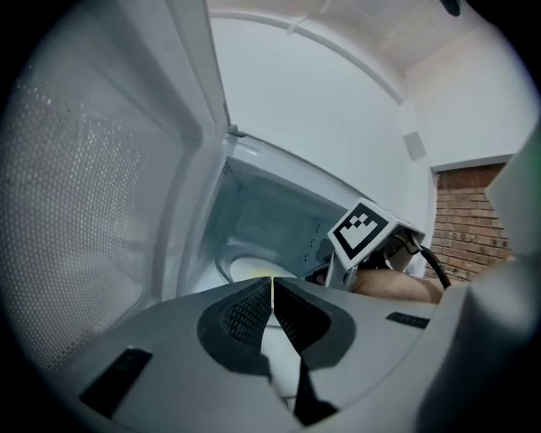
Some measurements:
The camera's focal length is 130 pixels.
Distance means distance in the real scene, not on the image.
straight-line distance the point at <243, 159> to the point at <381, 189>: 815 mm
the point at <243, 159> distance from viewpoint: 133 mm
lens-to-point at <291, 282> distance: 90 mm
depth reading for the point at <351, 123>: 552 mm
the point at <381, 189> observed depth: 593 mm
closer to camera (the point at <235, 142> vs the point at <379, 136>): The point at <235, 142>
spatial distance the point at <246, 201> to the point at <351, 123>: 726 mm
